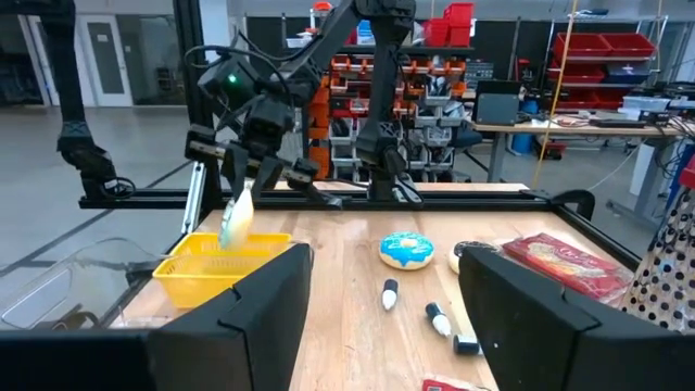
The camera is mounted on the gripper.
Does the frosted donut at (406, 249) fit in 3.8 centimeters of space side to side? no
